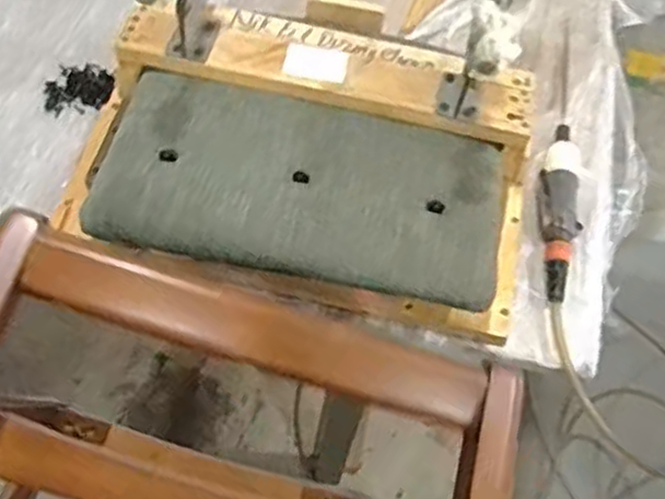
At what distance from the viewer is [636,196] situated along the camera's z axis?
1.045 meters

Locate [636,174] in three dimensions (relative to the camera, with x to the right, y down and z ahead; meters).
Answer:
(0.421, -0.104, 1.051)

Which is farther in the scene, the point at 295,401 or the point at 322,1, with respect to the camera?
the point at 295,401

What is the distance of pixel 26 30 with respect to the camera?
3.328 feet

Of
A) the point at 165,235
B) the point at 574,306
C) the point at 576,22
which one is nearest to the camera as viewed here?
the point at 165,235

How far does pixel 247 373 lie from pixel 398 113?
863mm

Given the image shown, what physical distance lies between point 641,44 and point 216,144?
1.651 metres

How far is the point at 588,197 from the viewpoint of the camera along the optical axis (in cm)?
93.9

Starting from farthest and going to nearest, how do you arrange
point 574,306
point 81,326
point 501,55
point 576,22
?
point 81,326 > point 576,22 > point 574,306 > point 501,55

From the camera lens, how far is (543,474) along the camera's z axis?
57.28 inches

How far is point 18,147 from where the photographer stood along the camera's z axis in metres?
0.913

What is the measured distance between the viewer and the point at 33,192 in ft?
2.920

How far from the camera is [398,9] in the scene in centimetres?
110.5

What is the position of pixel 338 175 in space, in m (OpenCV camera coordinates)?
(0.006, -0.080, 0.806)

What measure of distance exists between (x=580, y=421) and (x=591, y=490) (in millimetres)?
134

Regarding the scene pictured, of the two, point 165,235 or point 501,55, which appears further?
point 165,235

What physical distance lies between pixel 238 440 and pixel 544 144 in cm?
92.1

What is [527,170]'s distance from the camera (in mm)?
933

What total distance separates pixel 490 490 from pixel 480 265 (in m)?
0.281

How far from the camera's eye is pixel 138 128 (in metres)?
0.833

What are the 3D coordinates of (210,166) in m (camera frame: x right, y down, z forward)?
(-0.130, -0.088, 0.791)

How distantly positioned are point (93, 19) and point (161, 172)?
0.375m

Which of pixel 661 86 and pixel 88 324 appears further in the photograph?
pixel 661 86
